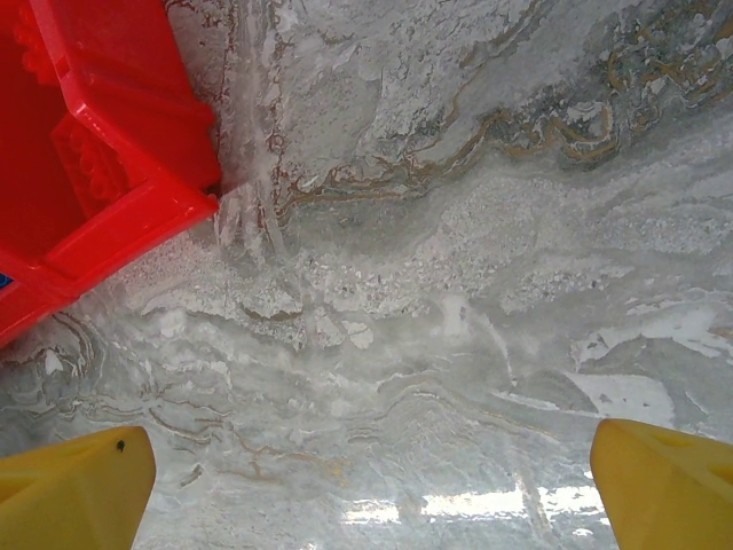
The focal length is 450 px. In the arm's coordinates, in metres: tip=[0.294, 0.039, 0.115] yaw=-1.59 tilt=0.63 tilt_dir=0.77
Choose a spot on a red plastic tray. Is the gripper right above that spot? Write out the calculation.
Red plastic tray: at (108, 159)
Spot straight below the gripper: (484, 356)
Gap right in the image ≈ -0.192 m
Gap up in the image ≈ 0.097 m
Image right, in the arm's axes = (cos(yaw), sin(yaw)) = (cos(-1.59), sin(-1.59)) = (-0.019, -1.000)
Image up, in the arm's axes = (-sin(yaw), cos(yaw)) = (1.000, -0.019)
Move = gap right * image right + gap up * image up = -0.192 * (-0.019, -1.000) + 0.097 * (1.000, -0.019) = (0.101, 0.190) m
New position = tip + move = (0.294, 0.039) + (0.101, 0.190) = (0.395, 0.229) m
Distance to move = sqrt(0.101^2 + 0.190^2) = 0.215 m
Lined up (within 0.02 m)? 0.215 >= 0.02, so no
